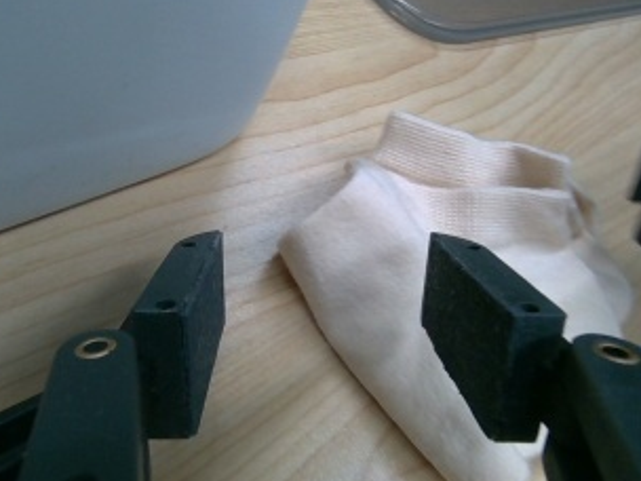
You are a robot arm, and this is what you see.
As far as I can tell, the spot at <526, 133> is 213 millimetres from the camera.
Seen from the camera, the spot at <523, 45> lies at a depth of 256 millimetres.
Along the optical axis, the spot at <281, 165> is offset behind the spot at <262, 41> by 46 millimetres.
The spot at <614, 347> is at a depth of 62 millimetres.
